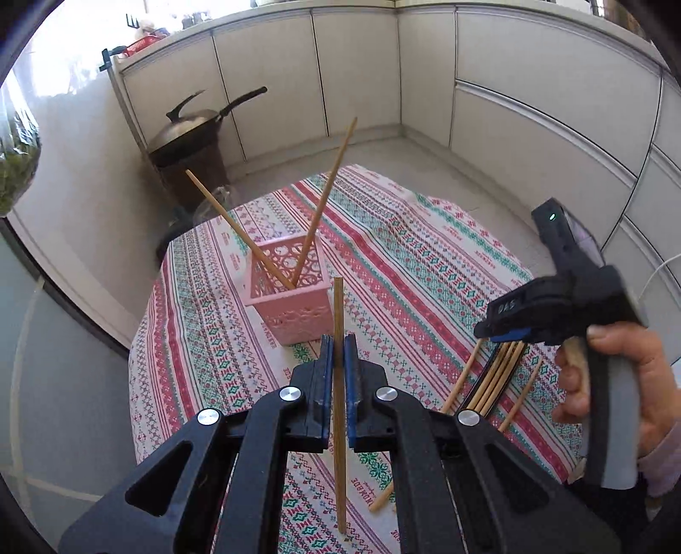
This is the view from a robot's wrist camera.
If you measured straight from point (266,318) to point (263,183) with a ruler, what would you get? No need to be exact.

96 cm.

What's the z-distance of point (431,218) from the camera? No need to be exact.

41 cm.

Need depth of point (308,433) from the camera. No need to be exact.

6 cm.

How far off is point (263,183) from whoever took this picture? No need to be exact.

105 cm.

